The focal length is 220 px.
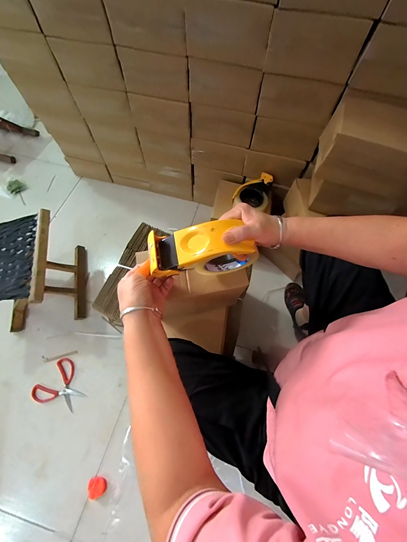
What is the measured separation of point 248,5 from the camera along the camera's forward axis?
19.99 inches

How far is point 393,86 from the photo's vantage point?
542mm

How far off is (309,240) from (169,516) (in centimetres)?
36.6

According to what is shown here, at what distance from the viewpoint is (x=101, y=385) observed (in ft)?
2.520

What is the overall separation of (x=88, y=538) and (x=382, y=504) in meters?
0.847

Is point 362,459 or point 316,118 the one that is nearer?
point 362,459

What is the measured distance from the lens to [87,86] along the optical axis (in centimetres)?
74.0

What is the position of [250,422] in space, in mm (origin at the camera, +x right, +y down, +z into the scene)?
(81, 262, 388)

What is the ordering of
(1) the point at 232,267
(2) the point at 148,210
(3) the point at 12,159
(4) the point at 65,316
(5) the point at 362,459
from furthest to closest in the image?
(3) the point at 12,159 → (2) the point at 148,210 → (4) the point at 65,316 → (1) the point at 232,267 → (5) the point at 362,459

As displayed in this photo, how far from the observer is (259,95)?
2.116ft

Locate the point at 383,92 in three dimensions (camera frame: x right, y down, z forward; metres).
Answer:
(0.450, -0.446, 0.561)

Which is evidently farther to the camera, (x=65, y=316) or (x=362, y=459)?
(x=65, y=316)

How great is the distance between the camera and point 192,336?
22.21 inches

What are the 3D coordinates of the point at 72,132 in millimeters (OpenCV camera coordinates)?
(-557, -586, 951)

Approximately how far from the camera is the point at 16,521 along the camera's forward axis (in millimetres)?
616

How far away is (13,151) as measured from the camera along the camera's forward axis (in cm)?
126.6

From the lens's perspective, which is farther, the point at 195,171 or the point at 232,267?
the point at 195,171

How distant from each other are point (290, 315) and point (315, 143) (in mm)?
581

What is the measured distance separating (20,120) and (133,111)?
1039 millimetres

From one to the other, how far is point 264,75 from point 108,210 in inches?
33.21

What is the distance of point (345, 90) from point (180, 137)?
1.662 feet

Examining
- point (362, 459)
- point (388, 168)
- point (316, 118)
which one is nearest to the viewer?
point (362, 459)

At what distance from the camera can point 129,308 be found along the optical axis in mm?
315
